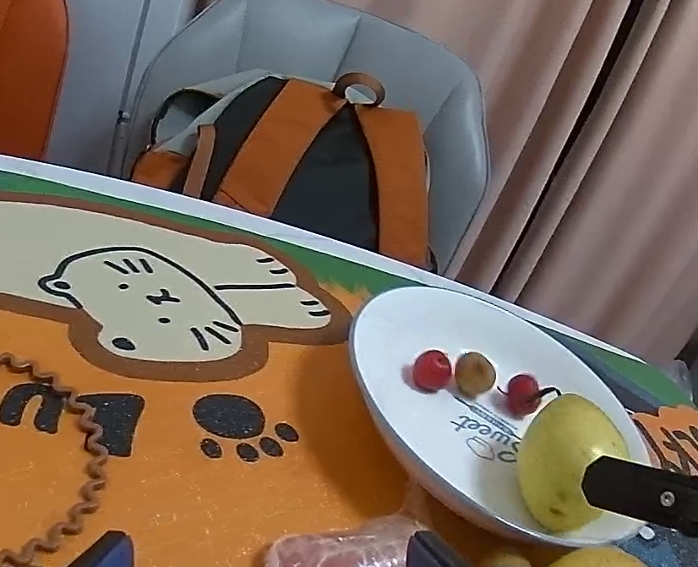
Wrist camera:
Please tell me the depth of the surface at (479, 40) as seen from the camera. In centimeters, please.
144.7 cm

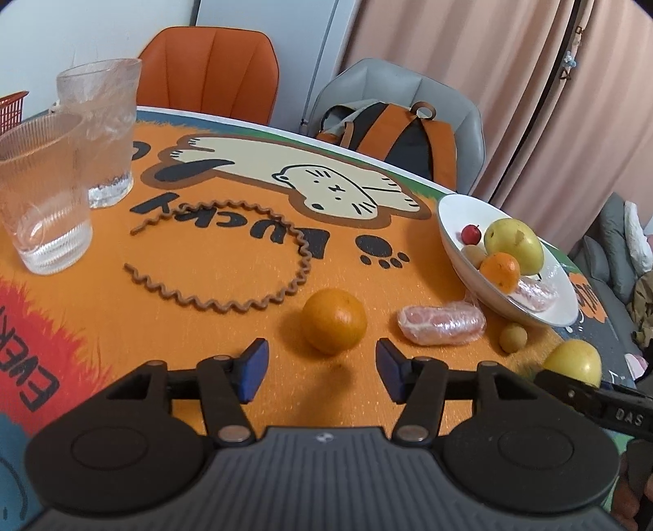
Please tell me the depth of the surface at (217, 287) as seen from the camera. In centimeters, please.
19.8 cm

